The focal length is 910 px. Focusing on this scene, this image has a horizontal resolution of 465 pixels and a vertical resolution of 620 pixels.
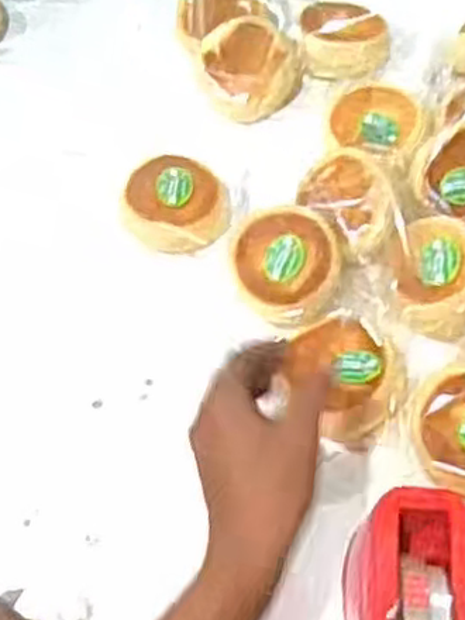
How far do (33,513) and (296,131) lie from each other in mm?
403

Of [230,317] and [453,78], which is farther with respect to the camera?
[453,78]

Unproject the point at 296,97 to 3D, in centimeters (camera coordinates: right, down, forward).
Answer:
(5.9, -19.5, 83.6)

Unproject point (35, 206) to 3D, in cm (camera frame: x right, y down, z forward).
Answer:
(-18.0, -9.5, 82.5)

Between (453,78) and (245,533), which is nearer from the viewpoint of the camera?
(245,533)

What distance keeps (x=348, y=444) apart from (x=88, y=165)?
362 mm

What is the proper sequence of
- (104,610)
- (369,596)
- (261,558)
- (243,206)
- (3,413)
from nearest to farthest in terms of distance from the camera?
(261,558) < (369,596) < (104,610) < (3,413) < (243,206)

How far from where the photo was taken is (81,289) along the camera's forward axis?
77.1 centimetres

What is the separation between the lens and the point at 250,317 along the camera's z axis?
719 mm

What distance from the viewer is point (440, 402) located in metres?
0.648

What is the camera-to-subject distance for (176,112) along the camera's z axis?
2.814 feet

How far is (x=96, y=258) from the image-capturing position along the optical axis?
2.574ft

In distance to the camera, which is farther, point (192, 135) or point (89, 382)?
point (192, 135)

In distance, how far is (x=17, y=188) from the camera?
83.5 cm

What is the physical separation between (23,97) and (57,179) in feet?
0.373

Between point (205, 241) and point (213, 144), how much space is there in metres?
0.118

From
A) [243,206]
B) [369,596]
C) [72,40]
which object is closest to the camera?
[369,596]

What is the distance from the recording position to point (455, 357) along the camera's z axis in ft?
2.229

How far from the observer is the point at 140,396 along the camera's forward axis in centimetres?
70.5

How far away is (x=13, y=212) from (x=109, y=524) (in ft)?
1.027

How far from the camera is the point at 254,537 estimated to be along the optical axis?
1.541 ft

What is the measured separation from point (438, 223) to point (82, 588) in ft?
1.229

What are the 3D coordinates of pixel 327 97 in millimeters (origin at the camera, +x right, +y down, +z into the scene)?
(87, -195, 836)
